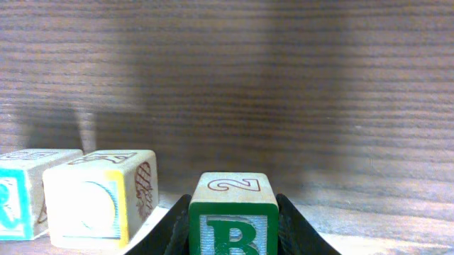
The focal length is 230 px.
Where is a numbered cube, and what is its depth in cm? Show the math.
Pixel: (234, 209)
Opposite edges: (189, 213), (277, 213)
Apparent span = 277 - 189 = 88 px
True span ~ 2.9 cm
Distance = focal length * true span / apparent span = 230 * 2.9 / 88 = 7.6 cm
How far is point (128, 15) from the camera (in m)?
0.100
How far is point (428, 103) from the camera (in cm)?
9.8
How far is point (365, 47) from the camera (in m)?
0.096
